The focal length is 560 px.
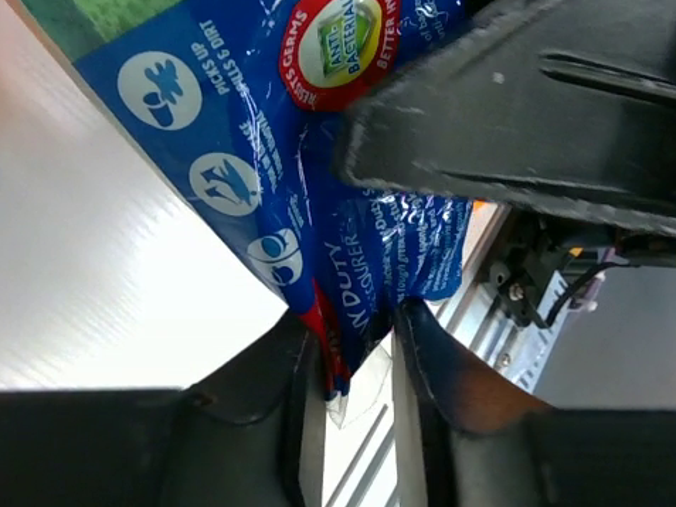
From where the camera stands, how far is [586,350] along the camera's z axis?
518 mm

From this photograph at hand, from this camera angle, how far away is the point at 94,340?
0.25 meters

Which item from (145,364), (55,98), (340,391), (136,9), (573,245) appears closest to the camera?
(136,9)

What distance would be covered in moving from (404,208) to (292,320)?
0.104ft

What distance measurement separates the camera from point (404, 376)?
0.282 ft

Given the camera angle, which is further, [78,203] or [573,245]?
[573,245]

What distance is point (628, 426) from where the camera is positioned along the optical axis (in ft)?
0.11

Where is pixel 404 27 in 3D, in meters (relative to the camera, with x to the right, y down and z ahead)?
(0.011, -0.039, 0.092)

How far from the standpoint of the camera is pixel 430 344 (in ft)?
0.33

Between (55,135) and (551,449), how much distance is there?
0.833 ft

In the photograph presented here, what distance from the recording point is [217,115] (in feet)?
0.26

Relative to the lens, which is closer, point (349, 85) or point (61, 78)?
point (349, 85)

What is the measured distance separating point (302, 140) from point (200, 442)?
62 mm

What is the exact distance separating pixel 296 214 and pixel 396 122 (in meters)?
0.03

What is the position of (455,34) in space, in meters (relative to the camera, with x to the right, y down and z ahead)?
(0.018, -0.034, 0.084)

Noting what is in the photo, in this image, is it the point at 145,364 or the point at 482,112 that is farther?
the point at 145,364

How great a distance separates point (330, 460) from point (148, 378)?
12.7 cm

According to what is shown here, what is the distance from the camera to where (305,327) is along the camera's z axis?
4.29 inches

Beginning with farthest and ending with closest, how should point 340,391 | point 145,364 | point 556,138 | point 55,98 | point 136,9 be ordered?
point 145,364 → point 55,98 → point 340,391 → point 556,138 → point 136,9

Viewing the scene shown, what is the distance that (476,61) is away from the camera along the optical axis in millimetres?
81

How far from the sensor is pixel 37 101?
0.23 m

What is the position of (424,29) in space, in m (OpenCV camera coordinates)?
(0.015, -0.039, 0.094)

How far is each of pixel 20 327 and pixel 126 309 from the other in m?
0.04
